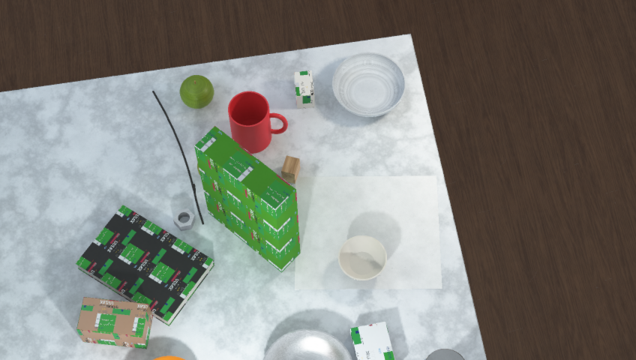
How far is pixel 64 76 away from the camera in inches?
138.10

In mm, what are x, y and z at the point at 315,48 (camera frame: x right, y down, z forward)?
(-6, -290, 2741)

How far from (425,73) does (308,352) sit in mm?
1296

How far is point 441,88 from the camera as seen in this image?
3.474 metres

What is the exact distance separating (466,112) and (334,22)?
473 millimetres

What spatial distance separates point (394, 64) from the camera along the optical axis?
8.770 ft

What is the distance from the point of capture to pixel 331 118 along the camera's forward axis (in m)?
2.658

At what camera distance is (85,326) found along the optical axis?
2374mm

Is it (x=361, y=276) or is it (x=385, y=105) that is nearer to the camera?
(x=361, y=276)

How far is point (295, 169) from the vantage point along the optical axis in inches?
100.59

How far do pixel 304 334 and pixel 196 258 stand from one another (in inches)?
10.69

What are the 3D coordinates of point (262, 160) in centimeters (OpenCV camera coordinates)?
(-11.6, -4.2, 261.5)

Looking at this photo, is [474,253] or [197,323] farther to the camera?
[474,253]

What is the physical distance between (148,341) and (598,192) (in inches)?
56.24

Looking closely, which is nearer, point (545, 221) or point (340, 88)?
point (340, 88)

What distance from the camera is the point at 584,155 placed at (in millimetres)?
3370

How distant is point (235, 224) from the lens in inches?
97.61

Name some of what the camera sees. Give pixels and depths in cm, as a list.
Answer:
- box (249, 198): 229.6 cm
